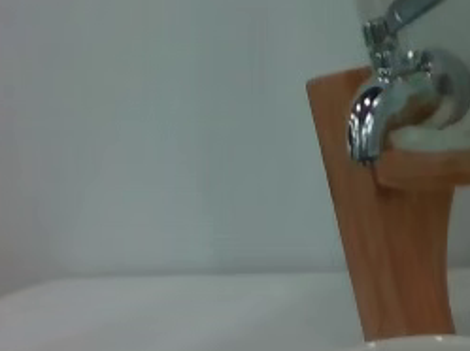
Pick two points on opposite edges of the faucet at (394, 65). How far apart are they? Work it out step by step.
True span: about 4.6 cm
Edge pixels: (372, 21), (423, 124)
Span in pixels = sqrt((423 - 372)^2 + (124 - 21)^2) = 115 px
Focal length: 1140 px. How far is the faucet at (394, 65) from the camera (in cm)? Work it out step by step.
Depth = focal length * true span / span in pixels = 1140 * 4.6 / 115 = 45.6 cm
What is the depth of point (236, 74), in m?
0.79
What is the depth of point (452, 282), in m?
0.68
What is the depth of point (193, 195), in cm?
85.2
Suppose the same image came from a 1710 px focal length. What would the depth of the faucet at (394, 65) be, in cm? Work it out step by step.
Depth = focal length * true span / span in pixels = 1710 * 4.6 / 115 = 68.4 cm
